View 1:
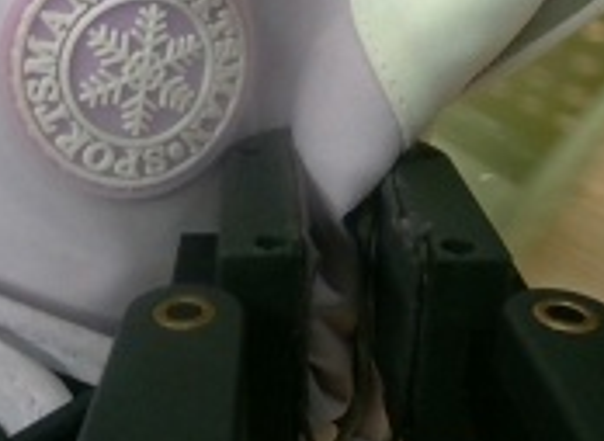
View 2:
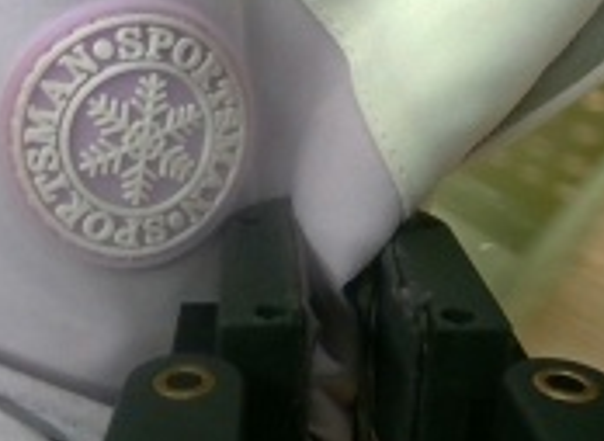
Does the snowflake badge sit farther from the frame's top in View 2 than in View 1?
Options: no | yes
yes
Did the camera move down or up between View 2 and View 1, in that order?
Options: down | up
down
